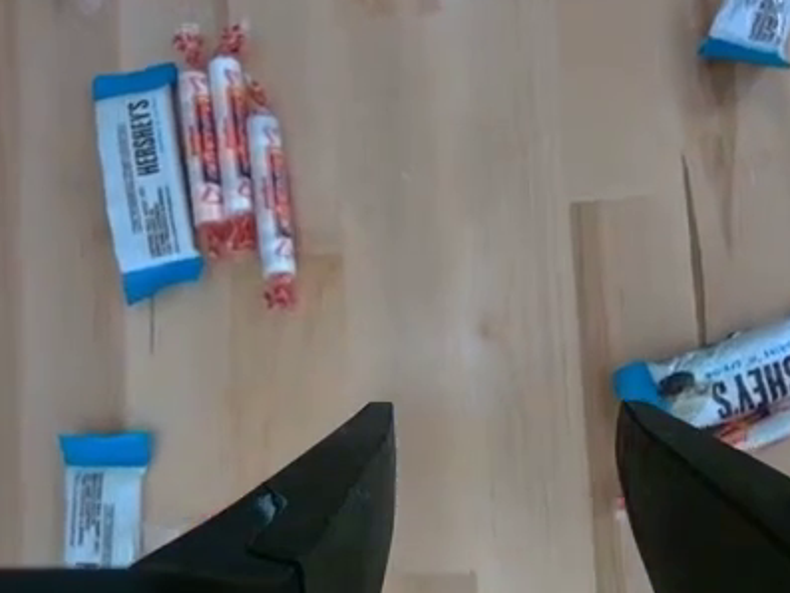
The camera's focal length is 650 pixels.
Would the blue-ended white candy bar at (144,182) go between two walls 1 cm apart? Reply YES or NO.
NO
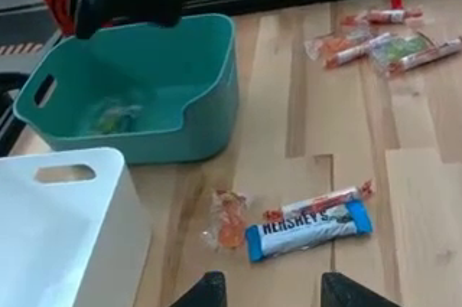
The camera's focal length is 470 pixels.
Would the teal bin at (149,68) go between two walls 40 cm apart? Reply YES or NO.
YES
